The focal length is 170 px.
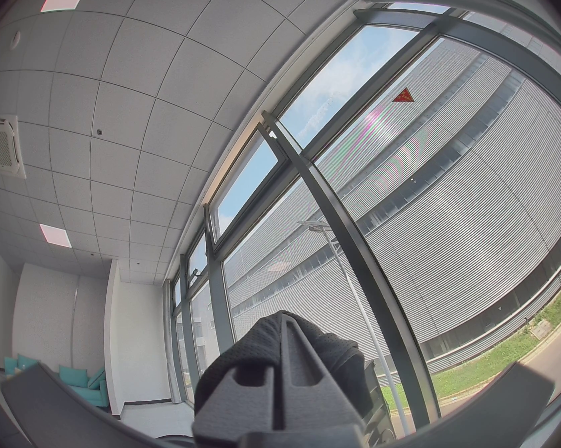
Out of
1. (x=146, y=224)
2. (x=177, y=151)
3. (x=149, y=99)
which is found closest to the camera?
(x=149, y=99)

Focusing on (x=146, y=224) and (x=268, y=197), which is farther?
(x=146, y=224)

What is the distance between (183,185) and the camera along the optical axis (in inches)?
78.68

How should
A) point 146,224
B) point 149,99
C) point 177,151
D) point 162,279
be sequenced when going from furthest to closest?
point 162,279, point 146,224, point 177,151, point 149,99

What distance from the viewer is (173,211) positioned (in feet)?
7.44

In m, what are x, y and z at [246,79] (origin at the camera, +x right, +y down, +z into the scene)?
(-0.304, -1.339, 1.298)

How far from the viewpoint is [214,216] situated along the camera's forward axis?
228.4 centimetres

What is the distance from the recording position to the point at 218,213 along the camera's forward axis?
2286mm

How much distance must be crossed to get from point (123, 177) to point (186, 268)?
84.12 inches

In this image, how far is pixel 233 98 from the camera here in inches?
55.28

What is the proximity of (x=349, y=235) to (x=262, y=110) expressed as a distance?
1531mm

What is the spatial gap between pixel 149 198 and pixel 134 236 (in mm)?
1007

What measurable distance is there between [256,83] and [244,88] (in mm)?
124

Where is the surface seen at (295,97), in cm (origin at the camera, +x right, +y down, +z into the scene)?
(14.2, -119.3, 140.3)

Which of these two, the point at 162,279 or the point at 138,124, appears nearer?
the point at 138,124

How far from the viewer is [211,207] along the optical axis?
232.5 cm

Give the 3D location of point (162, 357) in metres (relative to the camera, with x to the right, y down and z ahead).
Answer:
(-2.732, 3.126, 2.895)

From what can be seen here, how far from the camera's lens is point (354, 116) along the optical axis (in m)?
0.89

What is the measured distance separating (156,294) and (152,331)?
0.97m

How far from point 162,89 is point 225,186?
1.28 meters

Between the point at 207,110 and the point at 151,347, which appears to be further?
the point at 151,347

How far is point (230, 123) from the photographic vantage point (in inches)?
62.69

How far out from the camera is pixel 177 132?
1484 millimetres
